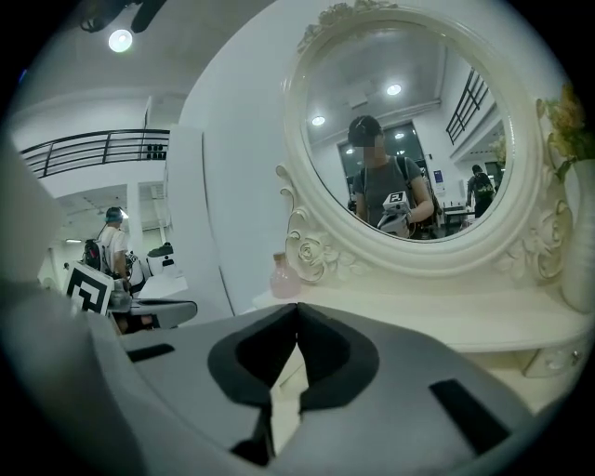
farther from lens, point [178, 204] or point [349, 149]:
point [178, 204]
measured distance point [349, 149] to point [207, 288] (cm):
106.0
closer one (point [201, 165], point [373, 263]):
point [373, 263]
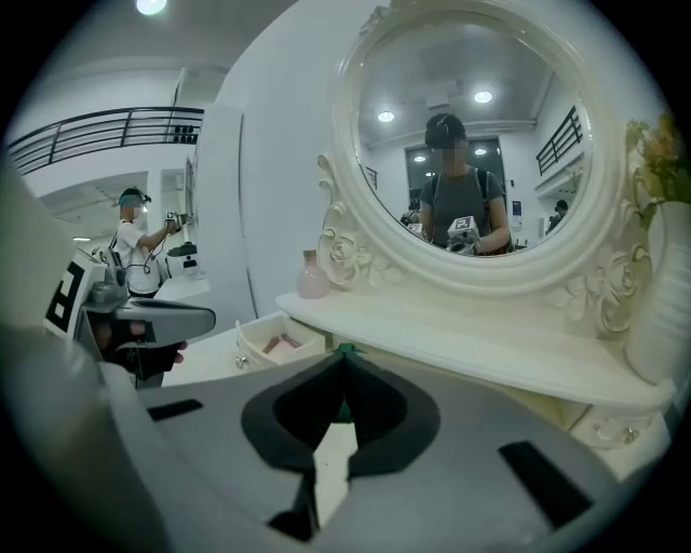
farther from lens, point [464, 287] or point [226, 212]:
point [226, 212]
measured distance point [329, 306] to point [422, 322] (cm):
17.0
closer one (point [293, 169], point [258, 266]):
point [293, 169]
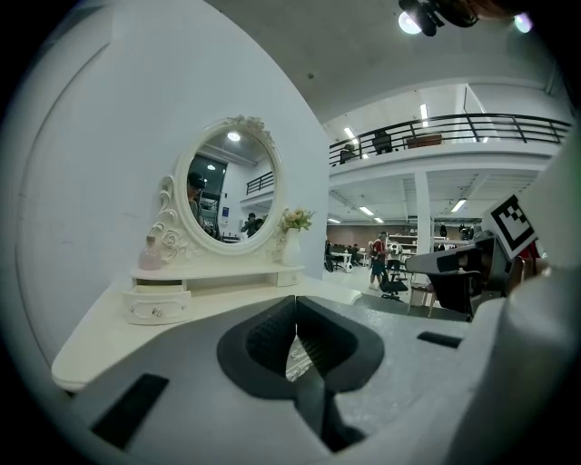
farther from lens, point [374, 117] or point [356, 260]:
point [356, 260]
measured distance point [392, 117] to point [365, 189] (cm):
263.5
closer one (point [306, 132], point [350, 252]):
point [306, 132]
